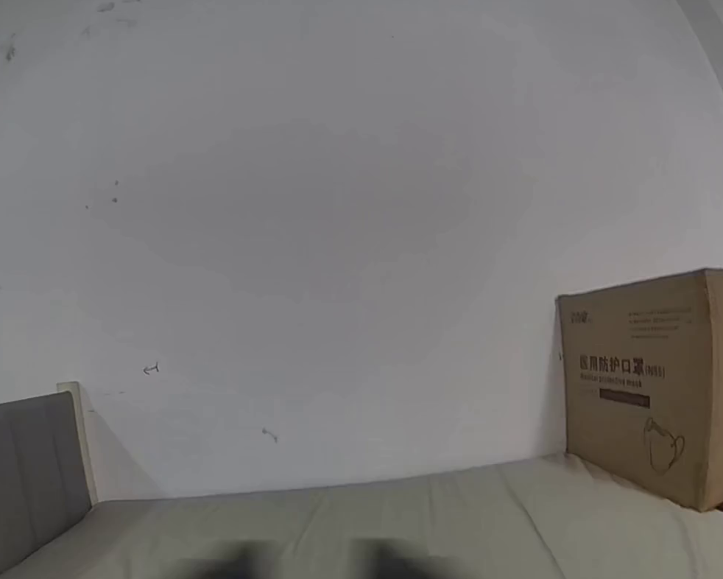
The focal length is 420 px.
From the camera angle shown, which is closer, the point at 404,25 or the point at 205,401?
the point at 205,401

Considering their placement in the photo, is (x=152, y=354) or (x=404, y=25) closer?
(x=152, y=354)

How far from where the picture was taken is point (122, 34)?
4.051ft

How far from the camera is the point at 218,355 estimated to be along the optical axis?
3.647 ft

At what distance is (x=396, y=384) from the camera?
3.797 feet

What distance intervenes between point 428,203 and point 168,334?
0.85m

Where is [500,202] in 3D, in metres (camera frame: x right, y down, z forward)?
(0.434, -0.283, 1.273)

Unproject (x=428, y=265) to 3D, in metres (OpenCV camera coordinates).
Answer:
(0.193, -0.072, 1.217)

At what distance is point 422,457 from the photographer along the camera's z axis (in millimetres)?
1134

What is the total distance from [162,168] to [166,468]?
914 millimetres

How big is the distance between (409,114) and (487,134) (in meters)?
0.26

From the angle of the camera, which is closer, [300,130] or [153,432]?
[153,432]

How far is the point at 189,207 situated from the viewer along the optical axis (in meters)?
1.16

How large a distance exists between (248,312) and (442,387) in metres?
0.59

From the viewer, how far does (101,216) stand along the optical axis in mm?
1129

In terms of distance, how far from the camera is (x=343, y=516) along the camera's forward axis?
2.770ft

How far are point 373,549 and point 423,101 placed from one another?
1.27 m

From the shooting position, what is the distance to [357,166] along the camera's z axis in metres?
1.24

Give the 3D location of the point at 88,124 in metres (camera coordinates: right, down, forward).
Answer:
(-0.888, -0.608, 1.169)

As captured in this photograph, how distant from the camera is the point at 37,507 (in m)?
0.68

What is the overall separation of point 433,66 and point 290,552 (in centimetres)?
147.0
